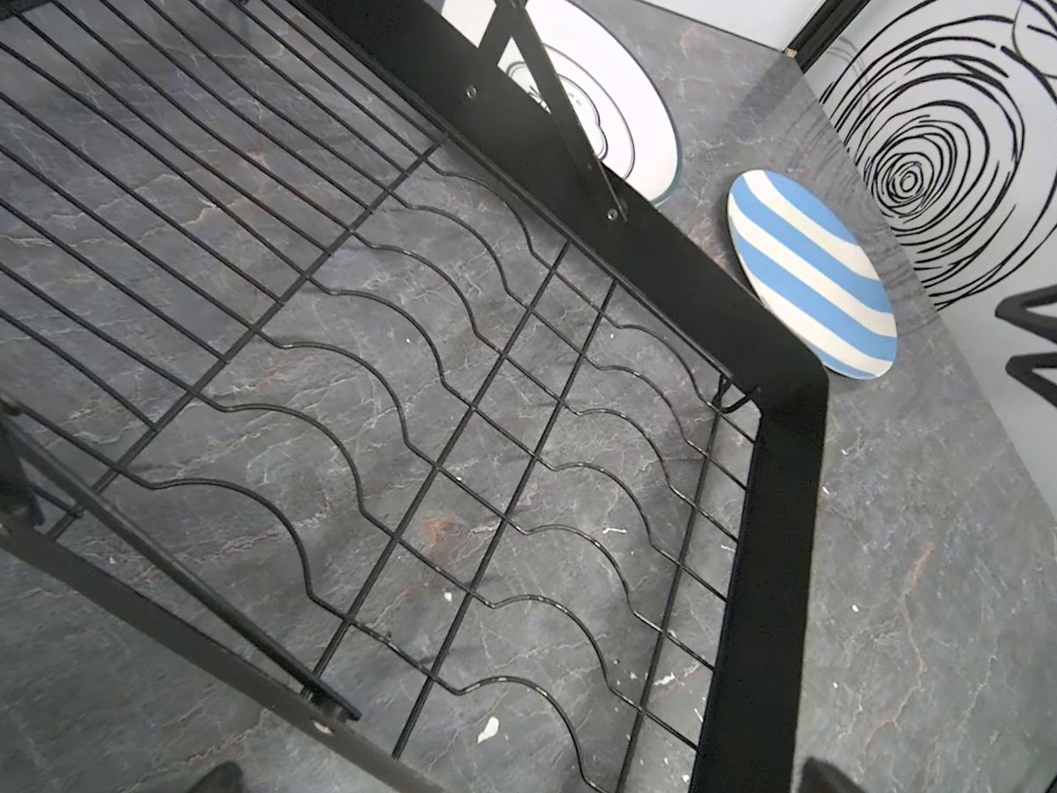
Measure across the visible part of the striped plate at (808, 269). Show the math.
Actual size: about 20.8 cm
Edge pixels: (733, 183), (891, 365)
Size in the image = sqrt((891 - 733)^2 + (365 - 183)^2) = 241 px
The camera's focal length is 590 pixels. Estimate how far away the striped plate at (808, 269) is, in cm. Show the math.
Distance from the camera = focal length * actual size / size in the image = 590 * 20.8 / 241 = 50.9 cm
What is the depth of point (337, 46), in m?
0.344
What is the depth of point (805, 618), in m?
0.251
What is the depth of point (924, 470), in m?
0.494
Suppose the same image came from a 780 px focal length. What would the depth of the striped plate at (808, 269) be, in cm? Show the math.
Distance from the camera = focal length * actual size / size in the image = 780 * 20.8 / 241 = 67.3 cm
